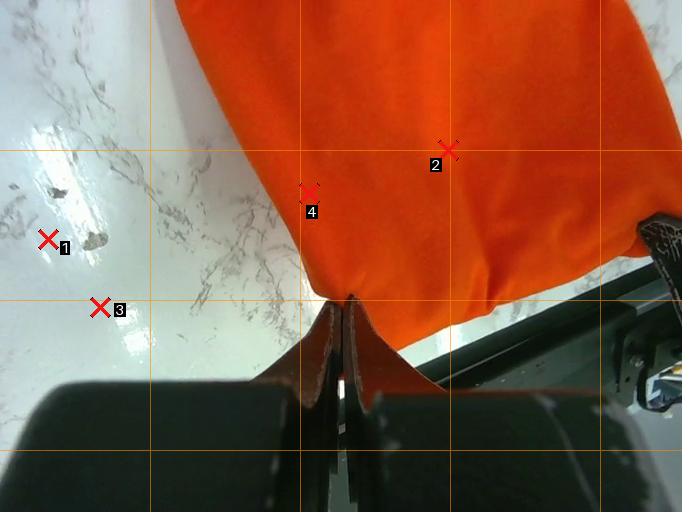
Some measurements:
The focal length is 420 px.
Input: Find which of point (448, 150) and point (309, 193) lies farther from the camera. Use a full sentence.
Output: Of point (448, 150) and point (309, 193), the camera is farther from point (448, 150).
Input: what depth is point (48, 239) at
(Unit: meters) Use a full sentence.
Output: The estimated depth of point (48, 239) from the camera is 0.178m.
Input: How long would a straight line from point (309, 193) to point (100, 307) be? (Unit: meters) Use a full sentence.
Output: The estimated distance from point (100, 307) to point (309, 193) is 0.113m.
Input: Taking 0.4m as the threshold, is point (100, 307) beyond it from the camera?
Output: No
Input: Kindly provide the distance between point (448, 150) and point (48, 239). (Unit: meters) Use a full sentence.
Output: The real-world distance between point (448, 150) and point (48, 239) is approximately 0.190m.
